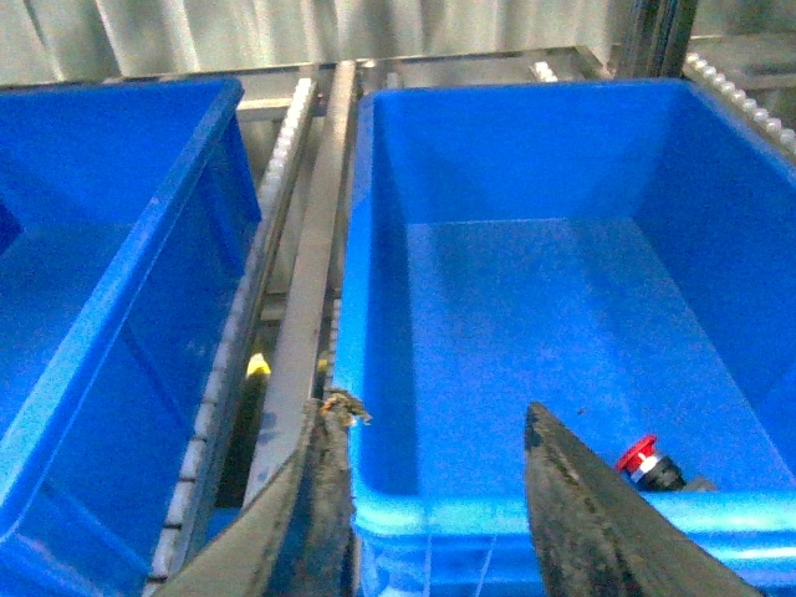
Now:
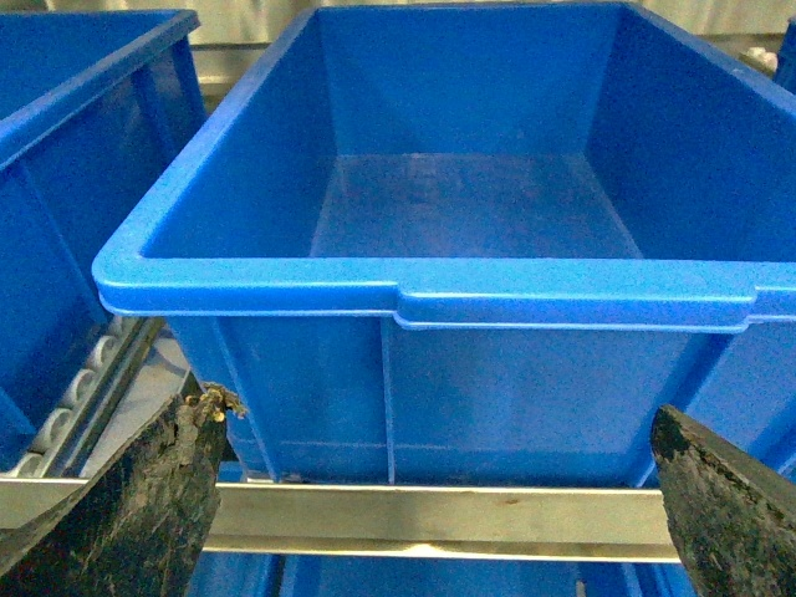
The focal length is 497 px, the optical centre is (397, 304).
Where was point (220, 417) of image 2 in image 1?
on the gripper
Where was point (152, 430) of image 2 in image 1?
on the gripper
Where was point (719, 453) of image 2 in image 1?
on the gripper
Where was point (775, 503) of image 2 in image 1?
on the gripper
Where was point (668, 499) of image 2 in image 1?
on the gripper
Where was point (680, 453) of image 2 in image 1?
on the gripper
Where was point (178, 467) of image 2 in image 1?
on the gripper
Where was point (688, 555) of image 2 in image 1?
on the gripper
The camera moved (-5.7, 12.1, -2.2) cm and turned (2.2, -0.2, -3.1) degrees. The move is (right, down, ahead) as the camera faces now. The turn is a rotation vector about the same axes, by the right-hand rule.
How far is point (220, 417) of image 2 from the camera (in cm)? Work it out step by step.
In image 1: it moves with the camera, so can't triangulate
Depth by eye ≈ 9.6 cm
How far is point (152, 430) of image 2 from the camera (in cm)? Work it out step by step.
In image 1: it moves with the camera, so can't triangulate
Depth by eye ≈ 8.4 cm
